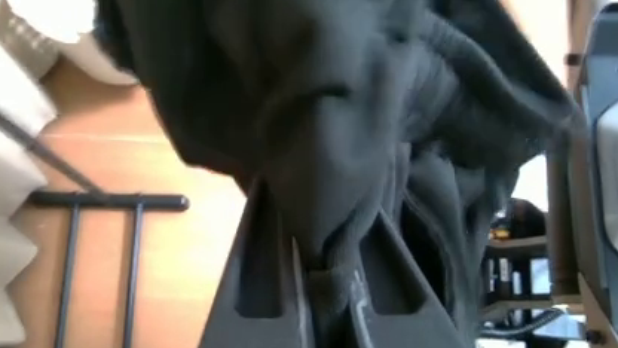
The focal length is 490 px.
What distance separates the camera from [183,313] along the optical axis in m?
1.142

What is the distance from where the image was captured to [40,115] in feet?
3.949

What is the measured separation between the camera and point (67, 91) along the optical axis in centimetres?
130.1

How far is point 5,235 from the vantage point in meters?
1.017

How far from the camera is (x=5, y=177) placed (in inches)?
40.79

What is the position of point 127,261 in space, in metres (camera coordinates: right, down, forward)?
(-0.456, 0.218, 1.170)

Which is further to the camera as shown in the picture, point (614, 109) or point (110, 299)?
point (110, 299)

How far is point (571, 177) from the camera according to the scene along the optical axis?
398 mm

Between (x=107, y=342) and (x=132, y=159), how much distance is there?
18.33 inches

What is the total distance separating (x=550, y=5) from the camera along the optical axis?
57.11 inches

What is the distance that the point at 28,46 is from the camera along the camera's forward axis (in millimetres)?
1169

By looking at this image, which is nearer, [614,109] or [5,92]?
[614,109]

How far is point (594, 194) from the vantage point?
1.206ft

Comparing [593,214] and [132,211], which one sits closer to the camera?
[593,214]

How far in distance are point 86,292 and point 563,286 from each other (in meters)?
1.068

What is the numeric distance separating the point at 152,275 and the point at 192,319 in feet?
0.483

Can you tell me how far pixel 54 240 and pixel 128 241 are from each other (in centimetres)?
18.8

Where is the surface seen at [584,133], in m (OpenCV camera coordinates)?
(0.209, -0.031, 0.385)

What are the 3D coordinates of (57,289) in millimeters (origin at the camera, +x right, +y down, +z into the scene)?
(-620, 283, 1132)

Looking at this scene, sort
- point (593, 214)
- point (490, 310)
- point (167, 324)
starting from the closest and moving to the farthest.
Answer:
point (593, 214) → point (490, 310) → point (167, 324)

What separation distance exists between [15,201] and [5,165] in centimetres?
15.2

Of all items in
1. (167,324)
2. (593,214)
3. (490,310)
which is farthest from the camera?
(167,324)

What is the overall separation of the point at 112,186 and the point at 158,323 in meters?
0.374
